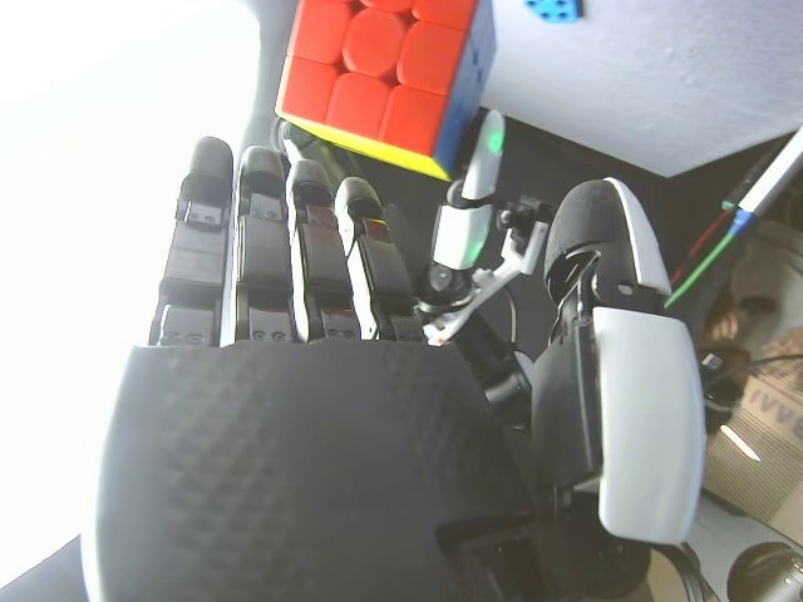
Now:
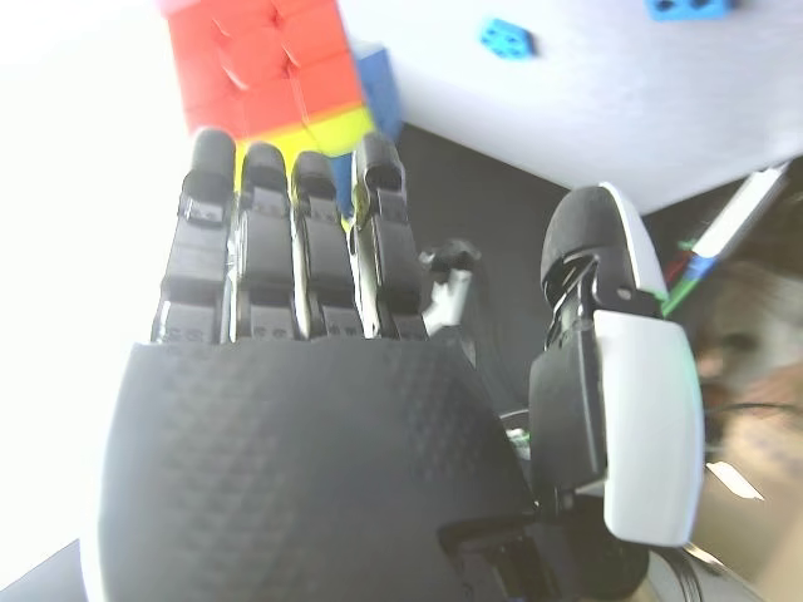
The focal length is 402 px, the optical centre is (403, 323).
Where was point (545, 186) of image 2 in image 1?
[576, 150]
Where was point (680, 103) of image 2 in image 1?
[725, 63]
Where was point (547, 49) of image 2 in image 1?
[595, 11]
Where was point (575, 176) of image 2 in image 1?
[608, 139]
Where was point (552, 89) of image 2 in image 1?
[593, 50]
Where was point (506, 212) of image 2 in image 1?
[533, 176]
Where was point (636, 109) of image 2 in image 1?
[678, 70]
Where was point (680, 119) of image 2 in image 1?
[722, 79]
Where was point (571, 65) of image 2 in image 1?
[617, 26]
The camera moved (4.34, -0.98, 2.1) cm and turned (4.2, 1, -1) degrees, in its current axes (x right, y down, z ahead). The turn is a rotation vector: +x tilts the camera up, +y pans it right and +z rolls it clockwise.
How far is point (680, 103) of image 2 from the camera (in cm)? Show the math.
Match in image 1: (725, 63)
Lens distortion: too large to triangulate
Depth ≈ 33.8 cm
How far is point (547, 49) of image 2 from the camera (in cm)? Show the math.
Match in image 1: (595, 11)
Lens distortion: too large to triangulate
Depth ≈ 35.1 cm
